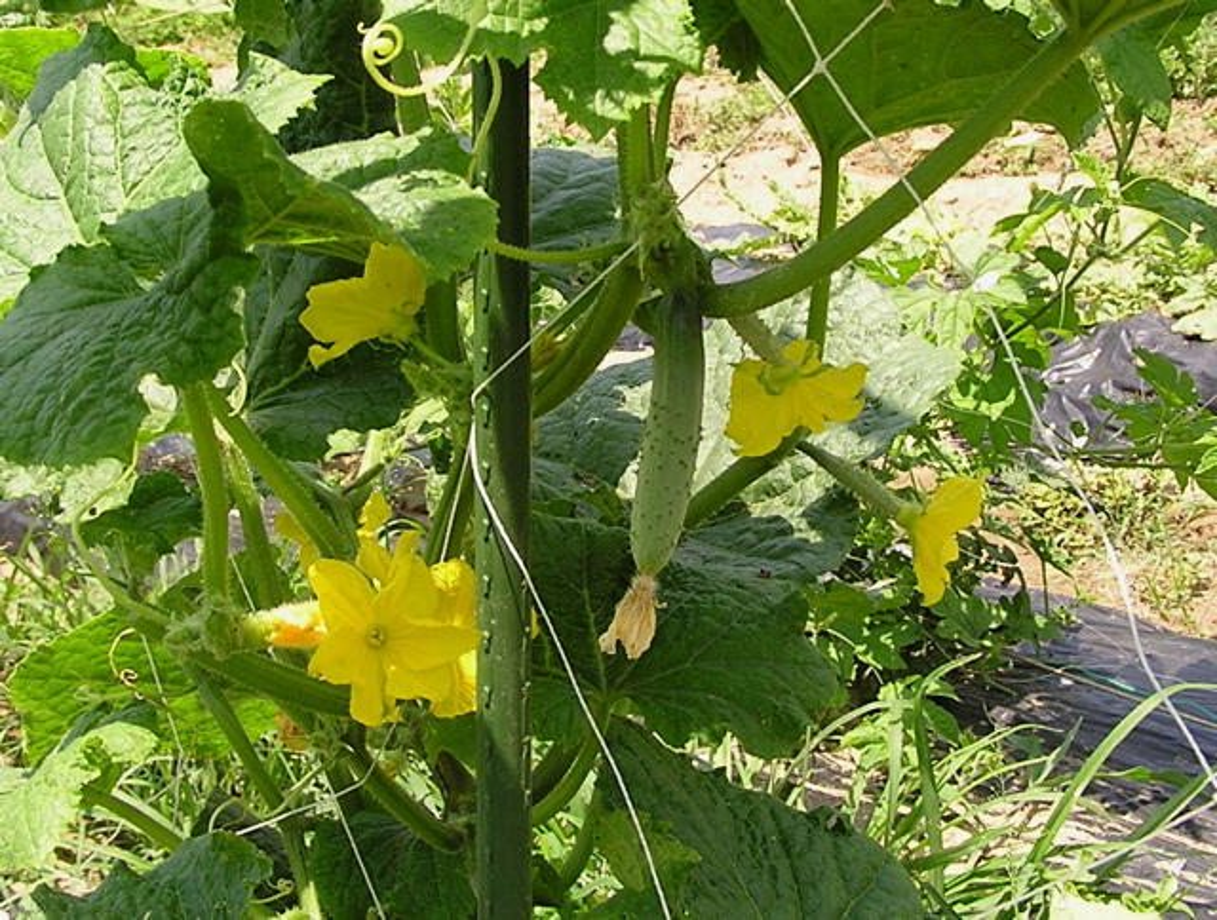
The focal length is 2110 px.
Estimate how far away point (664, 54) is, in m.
0.603
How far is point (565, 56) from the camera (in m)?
0.608
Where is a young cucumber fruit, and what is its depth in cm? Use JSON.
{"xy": [662, 464], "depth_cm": 67.8}
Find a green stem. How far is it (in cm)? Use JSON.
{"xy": [900, 192], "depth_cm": 64.0}
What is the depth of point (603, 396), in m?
0.942
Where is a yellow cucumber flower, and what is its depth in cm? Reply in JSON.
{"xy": [386, 633], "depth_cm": 68.0}
